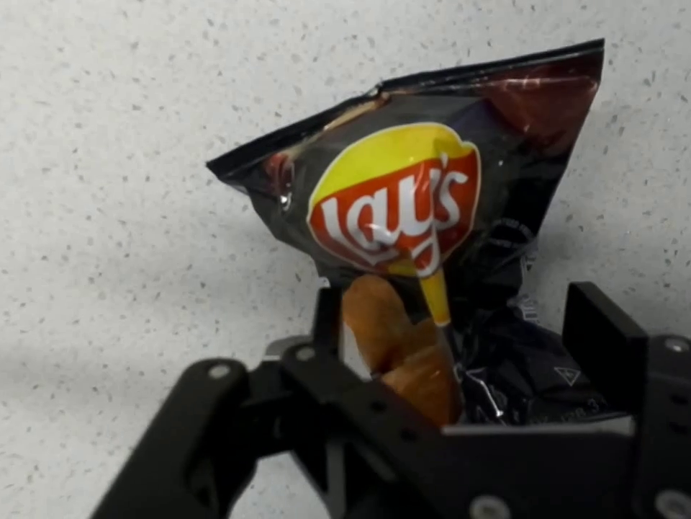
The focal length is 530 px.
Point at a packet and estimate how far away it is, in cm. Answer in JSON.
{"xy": [400, 184], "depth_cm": 14.1}
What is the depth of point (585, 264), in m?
0.21
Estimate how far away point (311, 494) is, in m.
0.24
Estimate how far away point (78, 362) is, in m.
0.22
